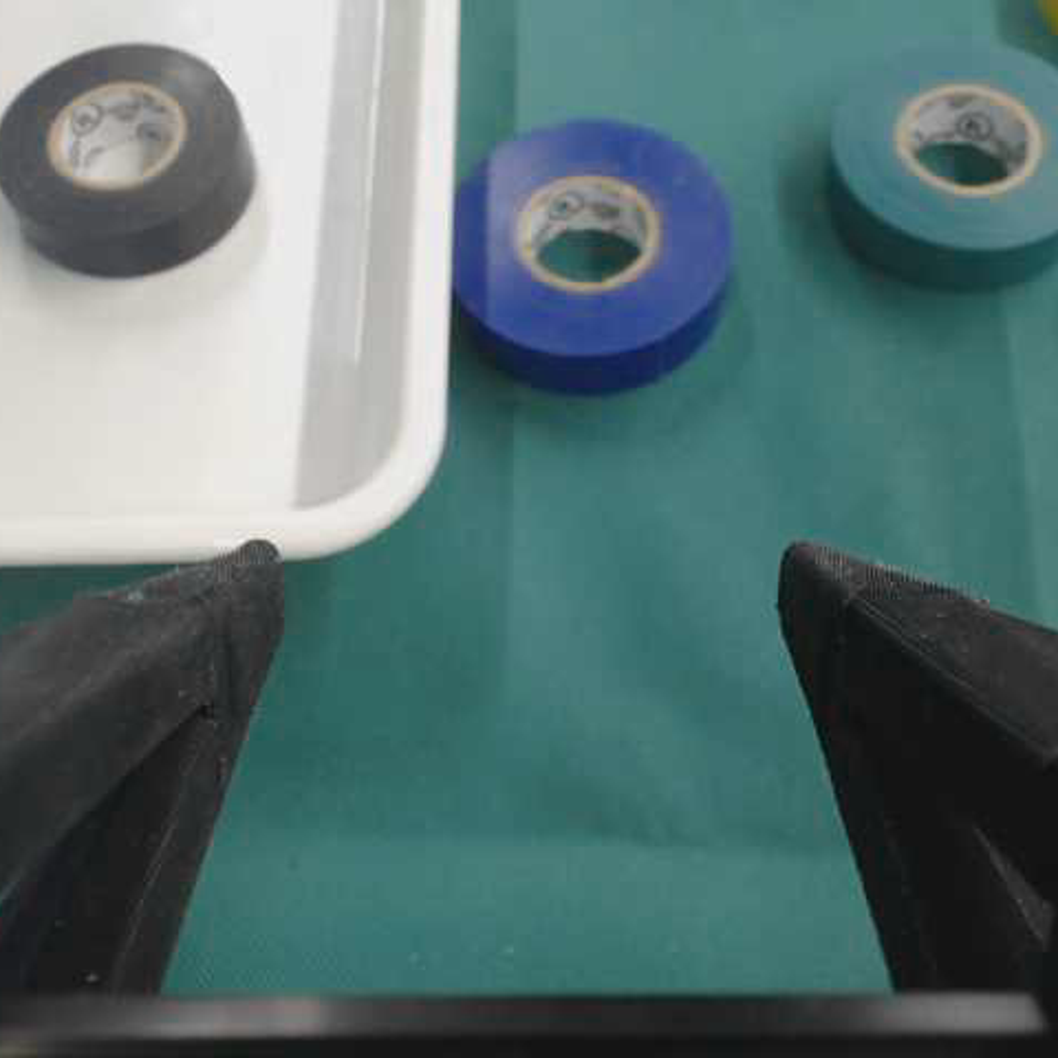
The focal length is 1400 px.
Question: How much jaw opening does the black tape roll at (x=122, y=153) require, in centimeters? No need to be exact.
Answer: Just about 6 cm.

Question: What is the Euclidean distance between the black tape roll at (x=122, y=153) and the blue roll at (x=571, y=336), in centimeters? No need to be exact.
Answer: Around 15 cm, point to point.

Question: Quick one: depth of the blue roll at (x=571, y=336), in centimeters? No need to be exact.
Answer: The depth is 34 cm.

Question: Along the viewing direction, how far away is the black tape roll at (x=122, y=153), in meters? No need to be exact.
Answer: Around 0.39 m.

